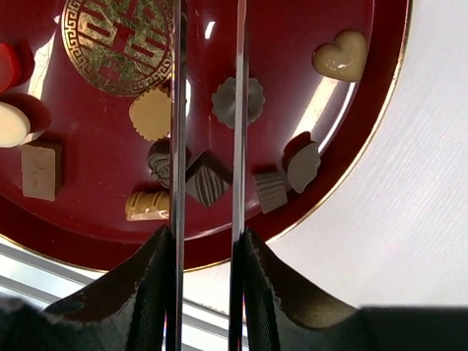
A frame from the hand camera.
**If I add a logo on one half, which half keeps it off the gold emblem, left or right?**
right

**In an unaltered print of this photo, which half, left or right, should you tell a friend to check for the gold emblem?**
left

